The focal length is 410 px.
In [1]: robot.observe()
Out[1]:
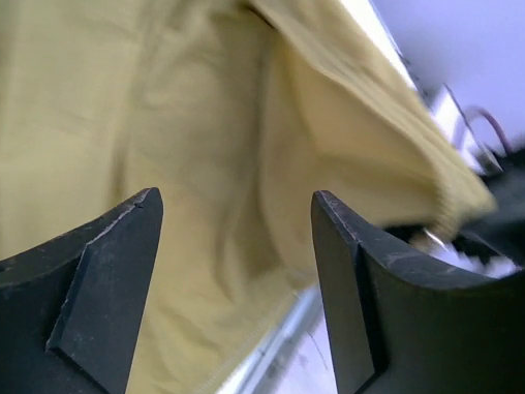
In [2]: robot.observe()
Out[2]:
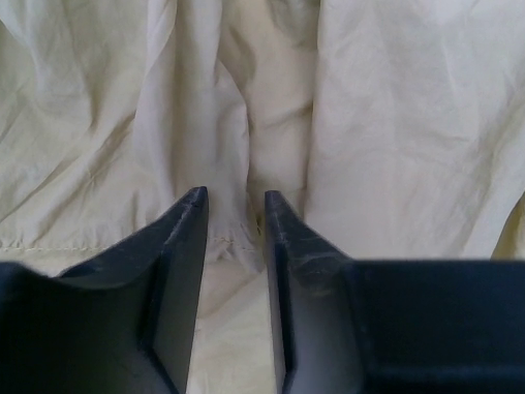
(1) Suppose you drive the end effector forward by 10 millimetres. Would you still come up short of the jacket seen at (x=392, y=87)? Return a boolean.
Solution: true
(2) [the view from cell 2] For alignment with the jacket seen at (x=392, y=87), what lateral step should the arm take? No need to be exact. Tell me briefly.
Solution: Something like 52 millimetres to the right.
